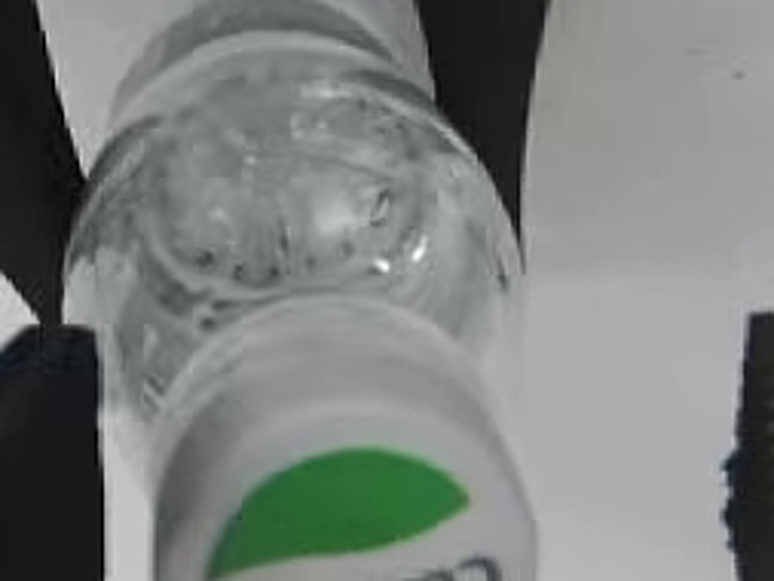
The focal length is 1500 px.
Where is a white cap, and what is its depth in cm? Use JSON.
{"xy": [347, 542], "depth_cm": 11.6}
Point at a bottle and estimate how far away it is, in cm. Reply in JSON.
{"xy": [292, 270], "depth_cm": 15.7}
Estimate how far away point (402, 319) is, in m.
0.134
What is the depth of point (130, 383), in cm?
16.1
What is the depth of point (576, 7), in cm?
29.2
